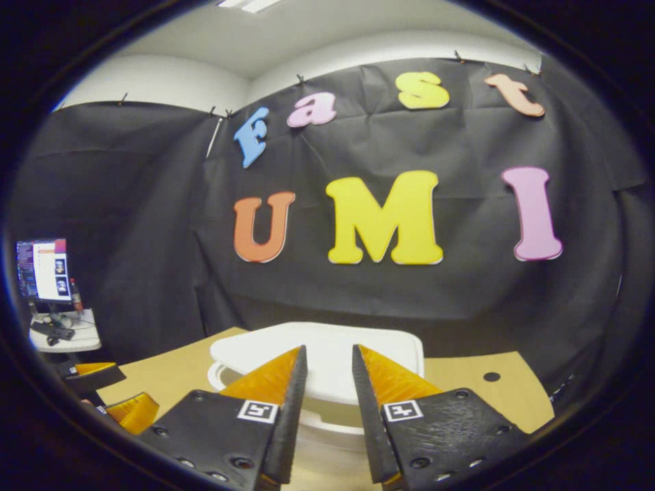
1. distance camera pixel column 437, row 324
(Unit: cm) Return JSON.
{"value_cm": 52.3}
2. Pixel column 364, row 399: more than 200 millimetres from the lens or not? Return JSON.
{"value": false}
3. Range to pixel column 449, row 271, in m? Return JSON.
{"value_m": 0.518}
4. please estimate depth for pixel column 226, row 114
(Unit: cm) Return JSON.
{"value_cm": 110.8}
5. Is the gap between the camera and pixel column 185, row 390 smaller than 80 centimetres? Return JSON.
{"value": true}
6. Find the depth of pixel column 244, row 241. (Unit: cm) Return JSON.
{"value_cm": 87.1}
